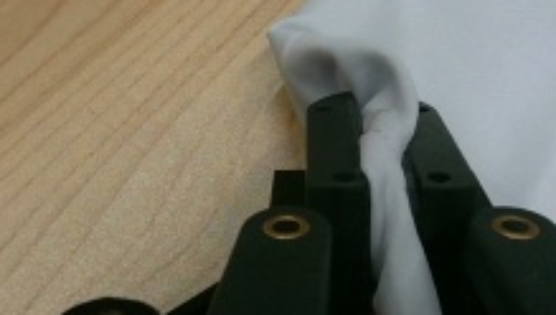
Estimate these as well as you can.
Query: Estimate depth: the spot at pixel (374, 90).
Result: 0.096 m
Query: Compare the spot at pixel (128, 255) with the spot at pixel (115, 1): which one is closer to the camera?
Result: The spot at pixel (128, 255)
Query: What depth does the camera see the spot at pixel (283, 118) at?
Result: 0.121 m
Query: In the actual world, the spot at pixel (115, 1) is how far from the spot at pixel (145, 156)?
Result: 0.044 m
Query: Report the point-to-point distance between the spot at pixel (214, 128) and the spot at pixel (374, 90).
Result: 0.039 m
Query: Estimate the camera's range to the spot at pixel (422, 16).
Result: 0.115 m
